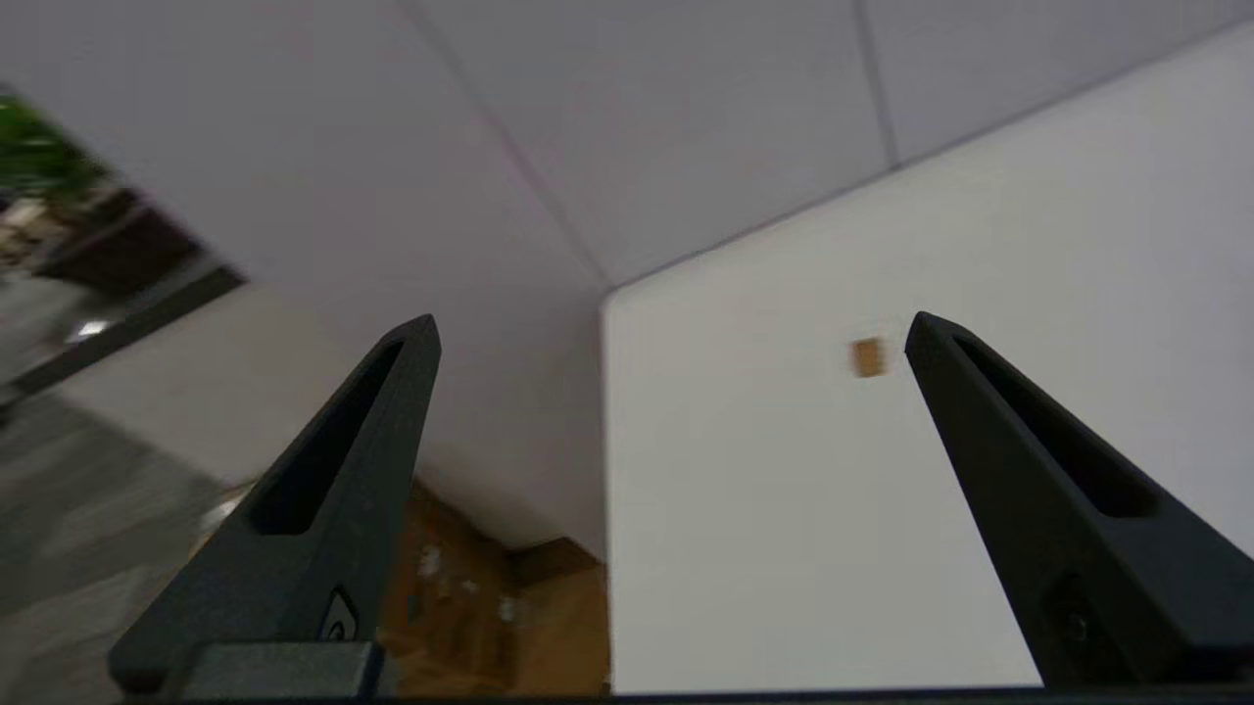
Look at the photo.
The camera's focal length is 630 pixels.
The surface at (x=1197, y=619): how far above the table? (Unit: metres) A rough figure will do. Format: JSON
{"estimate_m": 0.44}
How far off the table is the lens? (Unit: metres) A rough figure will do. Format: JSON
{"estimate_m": 0.52}
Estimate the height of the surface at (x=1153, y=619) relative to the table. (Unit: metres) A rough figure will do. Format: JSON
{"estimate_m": 0.44}
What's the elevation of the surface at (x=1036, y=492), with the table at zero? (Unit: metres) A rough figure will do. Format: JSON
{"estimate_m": 0.43}
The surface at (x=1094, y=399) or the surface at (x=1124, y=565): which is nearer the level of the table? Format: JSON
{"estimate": "surface at (x=1094, y=399)"}
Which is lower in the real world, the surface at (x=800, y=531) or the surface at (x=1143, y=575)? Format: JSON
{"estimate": "surface at (x=800, y=531)"}
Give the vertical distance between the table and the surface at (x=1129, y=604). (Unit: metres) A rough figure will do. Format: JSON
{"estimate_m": 0.44}
